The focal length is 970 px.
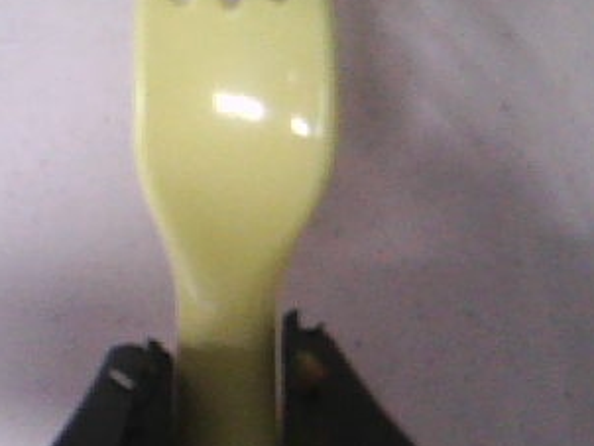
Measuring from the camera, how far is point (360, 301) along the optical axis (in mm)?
152

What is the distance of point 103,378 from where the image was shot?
103 mm

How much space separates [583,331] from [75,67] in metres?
0.085

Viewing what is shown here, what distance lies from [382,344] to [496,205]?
0.027m

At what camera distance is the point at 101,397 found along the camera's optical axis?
98 millimetres

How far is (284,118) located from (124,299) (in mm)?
48

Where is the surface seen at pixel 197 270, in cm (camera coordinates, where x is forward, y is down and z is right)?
(11.6, 0.6, -1.2)

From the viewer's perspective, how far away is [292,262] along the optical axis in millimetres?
151

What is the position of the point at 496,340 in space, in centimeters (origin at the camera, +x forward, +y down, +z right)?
(15.1, 1.7, 3.0)

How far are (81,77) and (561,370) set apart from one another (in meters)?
0.084

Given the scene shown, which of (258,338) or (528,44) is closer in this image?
(258,338)

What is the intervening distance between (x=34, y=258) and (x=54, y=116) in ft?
0.074

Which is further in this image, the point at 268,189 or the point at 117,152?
the point at 117,152

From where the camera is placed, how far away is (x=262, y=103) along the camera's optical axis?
0.119 metres

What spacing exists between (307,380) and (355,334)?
0.164 feet

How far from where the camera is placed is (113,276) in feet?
0.494

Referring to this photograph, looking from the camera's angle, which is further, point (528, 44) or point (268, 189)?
point (528, 44)

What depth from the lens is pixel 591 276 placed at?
0.145 metres

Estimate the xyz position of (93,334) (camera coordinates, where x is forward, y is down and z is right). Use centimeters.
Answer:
(15.2, 1.8, -3.2)

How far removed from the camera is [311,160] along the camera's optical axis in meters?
0.118

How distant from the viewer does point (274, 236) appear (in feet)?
0.382
